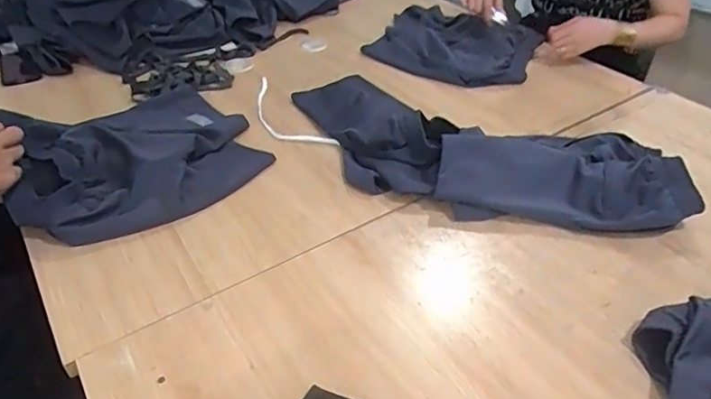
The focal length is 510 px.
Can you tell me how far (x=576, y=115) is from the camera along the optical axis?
0.99 meters

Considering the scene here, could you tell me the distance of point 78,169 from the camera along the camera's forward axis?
0.78m

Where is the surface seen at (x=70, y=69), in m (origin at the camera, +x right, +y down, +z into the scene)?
(-0.610, -0.277, 1.085)

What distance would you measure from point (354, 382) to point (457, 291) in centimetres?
18.7

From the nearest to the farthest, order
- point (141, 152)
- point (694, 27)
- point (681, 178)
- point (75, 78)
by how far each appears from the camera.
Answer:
point (681, 178) → point (141, 152) → point (75, 78) → point (694, 27)

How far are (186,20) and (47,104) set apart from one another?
0.35m

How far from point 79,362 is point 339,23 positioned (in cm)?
101.9

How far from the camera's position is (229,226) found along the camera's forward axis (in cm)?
74.2

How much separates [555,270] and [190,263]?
19.47 inches

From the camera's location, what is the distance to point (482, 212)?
757mm

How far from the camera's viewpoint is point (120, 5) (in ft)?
3.58

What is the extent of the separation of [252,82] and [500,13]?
62.4 cm

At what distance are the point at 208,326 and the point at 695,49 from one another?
172.2 cm

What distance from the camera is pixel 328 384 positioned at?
1.792 feet

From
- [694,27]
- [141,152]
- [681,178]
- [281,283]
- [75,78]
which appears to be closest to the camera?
[281,283]

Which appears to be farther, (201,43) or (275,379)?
(201,43)

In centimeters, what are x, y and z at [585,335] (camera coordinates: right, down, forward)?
(27.7, 16.3, 60.8)

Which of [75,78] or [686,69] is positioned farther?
[686,69]

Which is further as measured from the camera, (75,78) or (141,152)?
(75,78)

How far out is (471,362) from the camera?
57.6cm

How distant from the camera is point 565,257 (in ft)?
2.31

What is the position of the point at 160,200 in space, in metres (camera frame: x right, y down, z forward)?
(-0.287, 0.002, 0.745)

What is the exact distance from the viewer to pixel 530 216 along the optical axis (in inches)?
29.93
